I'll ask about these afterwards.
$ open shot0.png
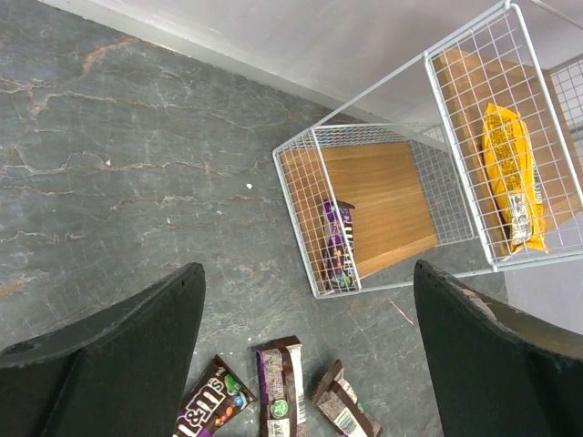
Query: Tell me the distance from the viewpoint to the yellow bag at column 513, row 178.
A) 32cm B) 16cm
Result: A)
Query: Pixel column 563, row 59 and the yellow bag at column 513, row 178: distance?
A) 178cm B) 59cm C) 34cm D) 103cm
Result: C)
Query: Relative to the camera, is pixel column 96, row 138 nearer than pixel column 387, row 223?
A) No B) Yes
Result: B)
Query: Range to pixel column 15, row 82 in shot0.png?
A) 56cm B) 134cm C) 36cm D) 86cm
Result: C)
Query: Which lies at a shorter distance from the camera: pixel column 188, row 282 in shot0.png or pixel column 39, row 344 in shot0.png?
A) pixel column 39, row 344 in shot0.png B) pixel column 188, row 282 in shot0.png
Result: A)
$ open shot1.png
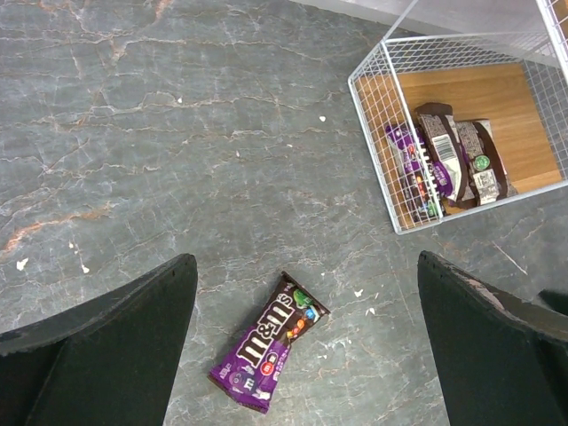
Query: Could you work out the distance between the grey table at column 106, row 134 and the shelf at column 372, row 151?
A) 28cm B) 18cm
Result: A)
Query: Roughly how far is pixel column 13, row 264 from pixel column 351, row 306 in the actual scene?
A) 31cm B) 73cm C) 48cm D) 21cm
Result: A)
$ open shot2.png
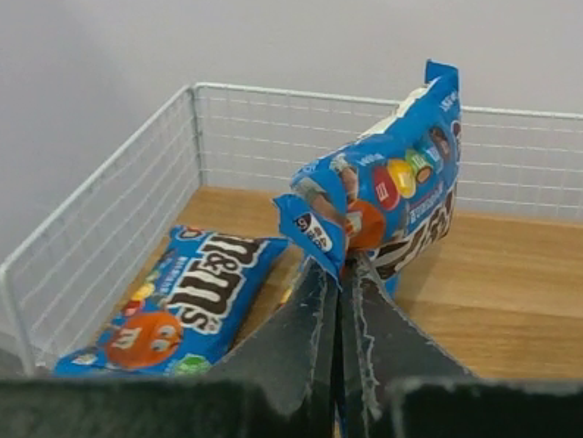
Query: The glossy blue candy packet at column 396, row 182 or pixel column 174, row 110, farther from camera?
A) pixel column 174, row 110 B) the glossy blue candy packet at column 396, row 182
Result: A)
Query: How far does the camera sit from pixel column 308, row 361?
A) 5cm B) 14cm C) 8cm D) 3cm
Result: C)
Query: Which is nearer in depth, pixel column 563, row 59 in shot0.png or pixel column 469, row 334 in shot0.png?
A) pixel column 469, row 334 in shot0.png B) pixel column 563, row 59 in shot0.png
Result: A)
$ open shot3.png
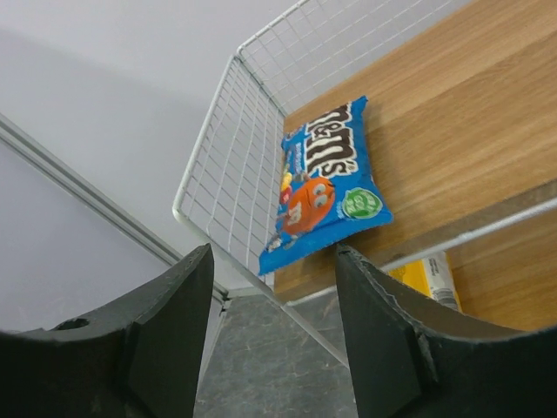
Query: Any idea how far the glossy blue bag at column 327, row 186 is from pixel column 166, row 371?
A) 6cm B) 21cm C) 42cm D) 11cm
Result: D)
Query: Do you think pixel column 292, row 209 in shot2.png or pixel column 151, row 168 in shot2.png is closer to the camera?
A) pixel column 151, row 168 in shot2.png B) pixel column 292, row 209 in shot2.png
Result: B)
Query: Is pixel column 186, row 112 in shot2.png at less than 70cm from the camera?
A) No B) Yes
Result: B)
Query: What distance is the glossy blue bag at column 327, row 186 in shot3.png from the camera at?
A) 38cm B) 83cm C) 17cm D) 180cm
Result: C)
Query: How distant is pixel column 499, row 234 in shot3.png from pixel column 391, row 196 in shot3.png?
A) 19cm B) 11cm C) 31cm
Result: A)
